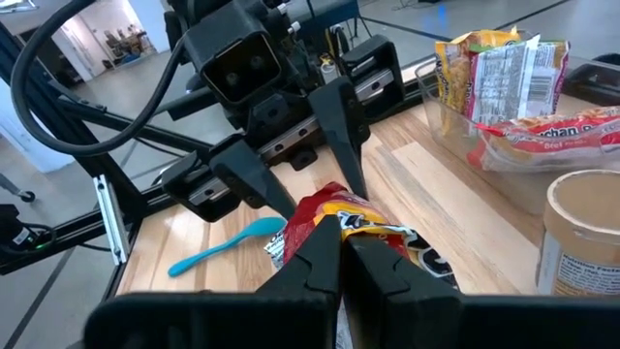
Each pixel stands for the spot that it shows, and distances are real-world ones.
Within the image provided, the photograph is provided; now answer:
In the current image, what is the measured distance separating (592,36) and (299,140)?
325.6cm

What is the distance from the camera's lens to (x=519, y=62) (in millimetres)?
388

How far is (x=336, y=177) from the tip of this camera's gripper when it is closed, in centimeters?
38.7

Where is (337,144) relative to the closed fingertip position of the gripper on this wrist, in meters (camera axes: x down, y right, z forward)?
(-0.037, 0.006, 0.077)

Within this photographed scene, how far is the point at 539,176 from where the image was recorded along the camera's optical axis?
1.057 feet

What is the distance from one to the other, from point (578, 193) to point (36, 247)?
801 millimetres

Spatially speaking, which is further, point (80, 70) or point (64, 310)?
point (80, 70)

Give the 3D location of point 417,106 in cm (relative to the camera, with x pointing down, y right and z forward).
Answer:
(-13.2, 20.2, 59.4)

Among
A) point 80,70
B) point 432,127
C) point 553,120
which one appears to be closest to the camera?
point 553,120

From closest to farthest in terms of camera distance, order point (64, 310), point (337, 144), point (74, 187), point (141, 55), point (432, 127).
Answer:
point (337, 144) → point (432, 127) → point (64, 310) → point (74, 187) → point (141, 55)

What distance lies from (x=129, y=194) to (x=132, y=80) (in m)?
4.483

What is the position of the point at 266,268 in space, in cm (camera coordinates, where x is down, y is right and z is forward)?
(11.5, -5.4, 39.1)

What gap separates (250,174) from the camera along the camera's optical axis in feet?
0.644

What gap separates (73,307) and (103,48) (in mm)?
4403

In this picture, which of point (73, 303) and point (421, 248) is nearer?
point (421, 248)

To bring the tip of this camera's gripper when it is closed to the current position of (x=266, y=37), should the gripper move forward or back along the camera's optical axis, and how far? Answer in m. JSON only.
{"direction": "forward", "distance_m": 0.078}

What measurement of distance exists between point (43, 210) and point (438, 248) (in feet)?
12.804

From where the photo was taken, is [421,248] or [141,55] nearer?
[421,248]

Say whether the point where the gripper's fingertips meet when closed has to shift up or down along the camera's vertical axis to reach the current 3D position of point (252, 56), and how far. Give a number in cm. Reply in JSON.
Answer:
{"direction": "up", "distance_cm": 9.2}

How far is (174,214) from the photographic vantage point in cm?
56.5

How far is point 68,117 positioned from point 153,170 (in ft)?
9.006

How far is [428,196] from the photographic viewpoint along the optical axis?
40.0 cm

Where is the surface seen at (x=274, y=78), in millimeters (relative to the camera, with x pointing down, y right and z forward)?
(-66, -24, 212)

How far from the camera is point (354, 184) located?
0.173 metres

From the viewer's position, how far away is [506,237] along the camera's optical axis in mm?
319

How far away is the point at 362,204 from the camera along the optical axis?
0.122 meters

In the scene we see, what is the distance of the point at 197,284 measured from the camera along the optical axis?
1.338 ft
